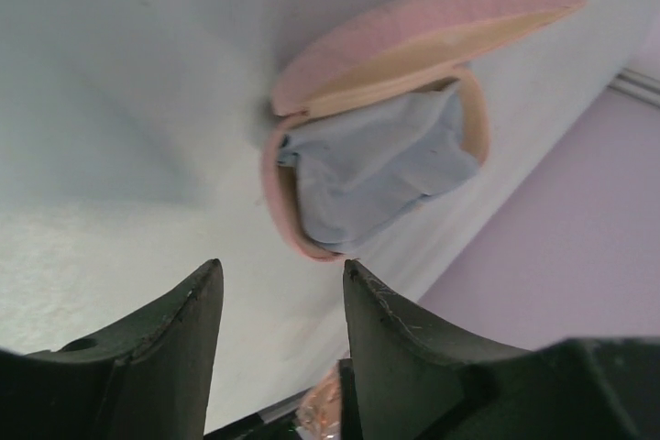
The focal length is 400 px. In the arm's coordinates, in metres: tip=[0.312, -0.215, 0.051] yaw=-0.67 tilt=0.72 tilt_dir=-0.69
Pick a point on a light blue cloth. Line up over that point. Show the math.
Light blue cloth: pixel (377, 158)
Going straight down, the gripper lands at: (217, 206)
Error right in the picture ≈ 0.075 m
Error up in the picture ≈ 0.000 m
Picture right, in the arm's axes = (cos(yaw), sin(yaw)) = (cos(-0.67), sin(-0.67)) = (0.784, -0.621)
Picture up, in the arm's axes = (-sin(yaw), cos(yaw)) = (0.621, 0.784)
Move = error right · picture right + error up · picture up = 0.075 · (0.784, -0.621) + 0.000 · (0.621, 0.784) = (0.059, -0.047) m
Target = tip + move = (0.312, -0.215) + (0.059, -0.047) = (0.371, -0.262) m
Distance to move = √(0.059² + (-0.047)²) = 0.075 m
Lined up already (within 0.02 m)? 0.075 ≥ 0.02, so no
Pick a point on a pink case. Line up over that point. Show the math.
Pink case: pixel (401, 66)
Going straight down, the gripper lands at: (217, 206)
Error right in the picture ≈ 0.096 m
Error up in the picture ≈ 0.034 m
Picture right, in the arm's axes = (cos(yaw), sin(yaw)) = (cos(-0.67), sin(-0.67)) = (0.784, -0.621)
Picture up, in the arm's axes = (-sin(yaw), cos(yaw)) = (0.621, 0.784)
Move = error right · picture right + error up · picture up = 0.096 · (0.784, -0.621) + 0.034 · (0.621, 0.784) = (0.096, -0.033) m
Target = tip + move = (0.312, -0.215) + (0.096, -0.033) = (0.408, -0.248) m
Distance to move = √(0.096² + (-0.033)²) = 0.102 m
Lined up already (within 0.02 m)? 0.102 ≥ 0.02, so no
